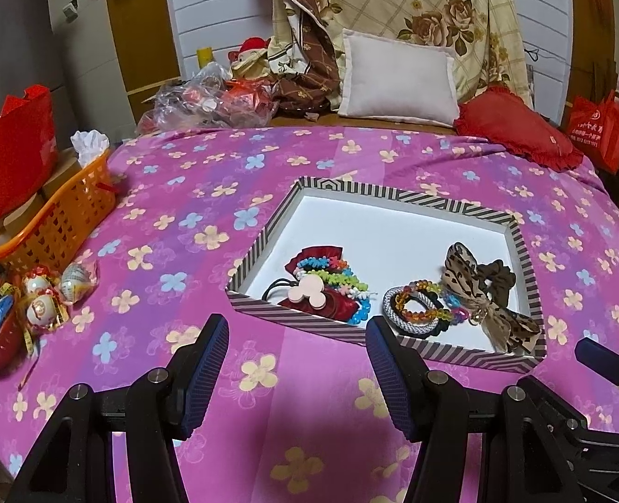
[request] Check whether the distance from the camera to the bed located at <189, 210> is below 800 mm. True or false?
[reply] True
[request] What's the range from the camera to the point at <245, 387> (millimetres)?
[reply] 233 mm
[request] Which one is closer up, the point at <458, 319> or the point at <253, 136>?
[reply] The point at <458, 319>
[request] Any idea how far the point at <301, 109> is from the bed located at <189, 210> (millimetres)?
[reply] 561 mm
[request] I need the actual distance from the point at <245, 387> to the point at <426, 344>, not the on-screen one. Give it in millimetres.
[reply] 164 mm
